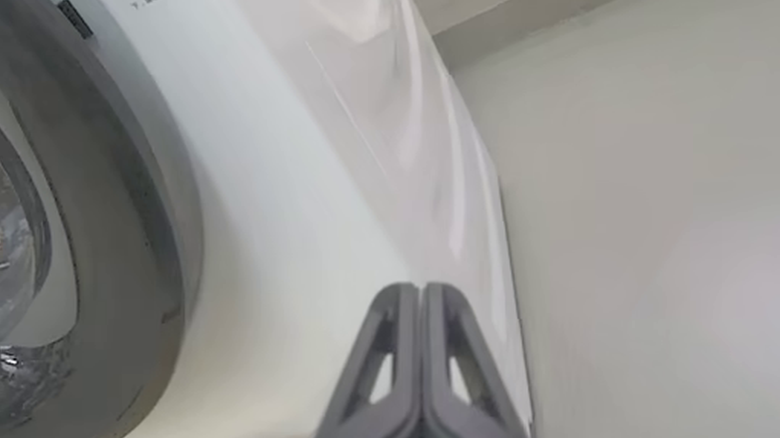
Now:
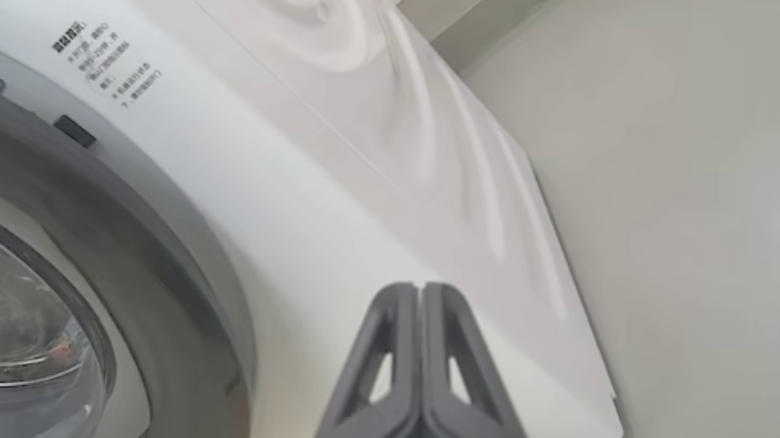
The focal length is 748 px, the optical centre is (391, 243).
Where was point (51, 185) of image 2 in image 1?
[41, 65]
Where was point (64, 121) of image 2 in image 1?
[66, 5]
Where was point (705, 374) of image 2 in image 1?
[621, 416]
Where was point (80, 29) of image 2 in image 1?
out of view
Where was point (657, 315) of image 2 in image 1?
[587, 350]
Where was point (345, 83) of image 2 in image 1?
[352, 48]
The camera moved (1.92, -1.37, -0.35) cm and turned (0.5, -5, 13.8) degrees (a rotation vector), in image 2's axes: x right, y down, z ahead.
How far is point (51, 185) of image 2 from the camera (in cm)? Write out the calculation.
Match in image 1: (41, 65)
Lens distortion: small
Without the rotation = (41, 65) rotated by (-0.5, 5, -13.8) degrees = (88, 156)
Shift in x = 88 − 51 = 37 px
Pixels from centre = 88 − 391 = -303 px
Depth = (focal length × move right − pixels from centre × move ahead) ÷ shift = (748 × 1.92 − (-303) × (-0.35)) ÷ 37 = (1436.16 − 106.05) ÷ 37 = 1330.11 ÷ 37 = 35.9 cm
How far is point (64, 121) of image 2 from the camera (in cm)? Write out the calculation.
Match in image 1: (66, 5)
Lens distortion: small
Without the rotation = (66, 5) rotated by (-0.5, 5, -13.8) degrees = (97, 94)
Shift in x = 97 − 64 = 33 px
Pixels from centre = 97 − 391 = -294 px
Depth = (focal length × move right − pixels from centre × move ahead) ÷ shift = (748 × 1.92 − (-294) × (-0.35)) ÷ 33 = (1436.16 − 102.9) ÷ 33 = 1333.26 ÷ 33 = 40.4 cm
